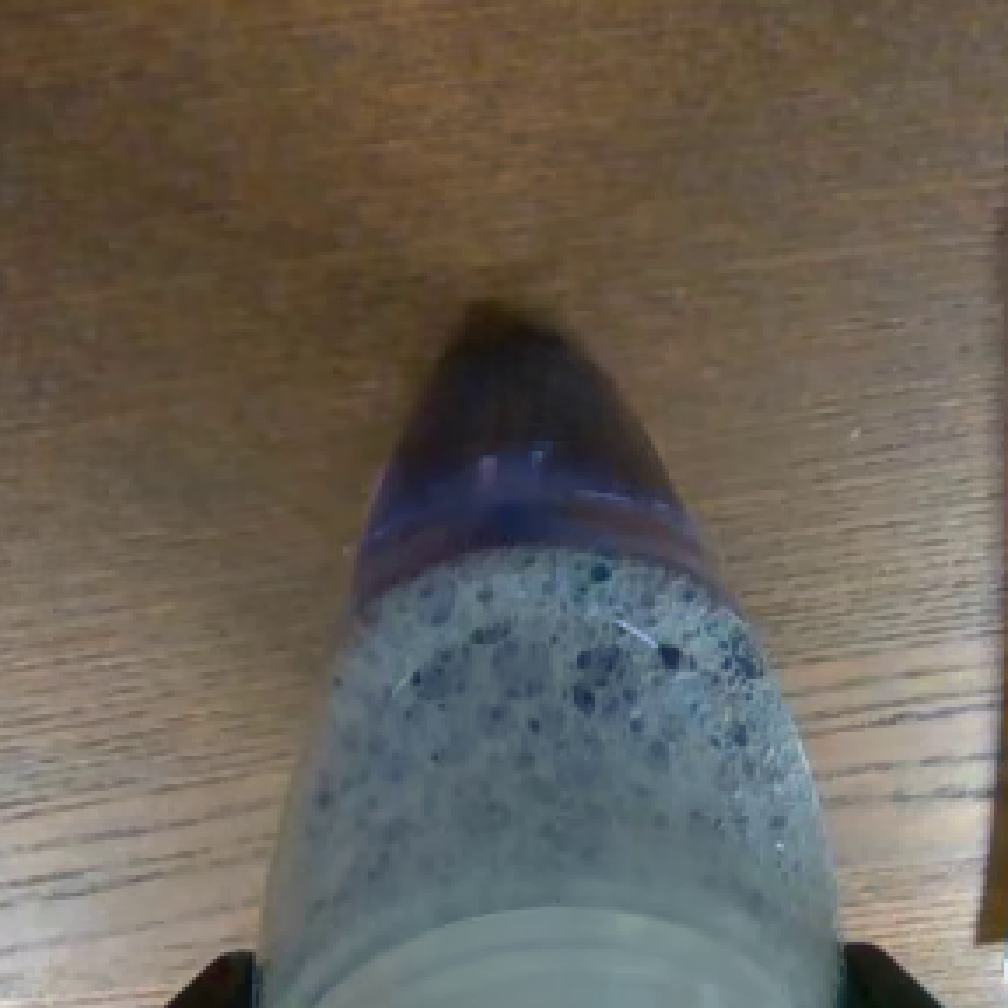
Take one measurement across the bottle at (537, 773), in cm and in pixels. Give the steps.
Real span ≈ 4.1 cm
Opposite edges: (299, 773), (810, 773)
Span in pixels = 810 - 299 = 511 px
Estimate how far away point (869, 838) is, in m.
0.21
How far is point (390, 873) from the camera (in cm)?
7.9
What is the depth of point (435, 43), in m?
0.16
